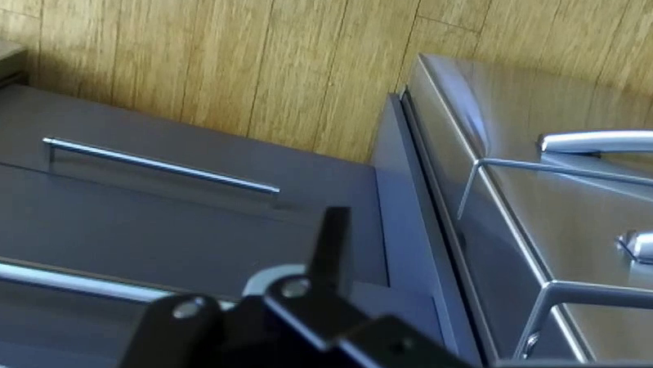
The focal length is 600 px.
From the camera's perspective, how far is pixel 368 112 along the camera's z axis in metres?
1.246

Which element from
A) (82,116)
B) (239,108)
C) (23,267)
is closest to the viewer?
(23,267)

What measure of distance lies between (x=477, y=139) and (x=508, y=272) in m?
0.243

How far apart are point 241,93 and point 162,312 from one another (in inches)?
45.43

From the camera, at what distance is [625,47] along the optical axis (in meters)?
1.174

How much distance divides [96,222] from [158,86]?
1.659ft

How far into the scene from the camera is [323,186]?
3.476ft

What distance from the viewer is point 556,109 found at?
89.8cm

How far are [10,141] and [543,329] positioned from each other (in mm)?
838

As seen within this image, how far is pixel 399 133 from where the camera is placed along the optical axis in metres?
0.993

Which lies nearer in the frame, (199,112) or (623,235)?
(623,235)

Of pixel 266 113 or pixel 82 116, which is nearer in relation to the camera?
pixel 82 116

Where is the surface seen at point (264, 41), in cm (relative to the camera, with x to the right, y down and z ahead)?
(-12.0, -28.2, 119.6)

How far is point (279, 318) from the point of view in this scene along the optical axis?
0.364 feet

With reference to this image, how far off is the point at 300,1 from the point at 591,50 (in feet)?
1.970

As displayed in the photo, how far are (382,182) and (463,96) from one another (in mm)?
251

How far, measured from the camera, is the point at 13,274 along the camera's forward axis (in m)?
0.439

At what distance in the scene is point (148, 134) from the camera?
110.1cm

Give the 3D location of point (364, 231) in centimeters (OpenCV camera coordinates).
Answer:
(6.0, 7.4, 93.7)

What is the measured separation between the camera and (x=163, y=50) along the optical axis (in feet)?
3.966

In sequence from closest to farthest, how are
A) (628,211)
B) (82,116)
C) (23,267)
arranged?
(23,267)
(628,211)
(82,116)

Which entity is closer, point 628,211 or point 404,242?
point 628,211

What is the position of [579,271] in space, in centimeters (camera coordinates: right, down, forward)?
(18.5, 6.4, 42.5)
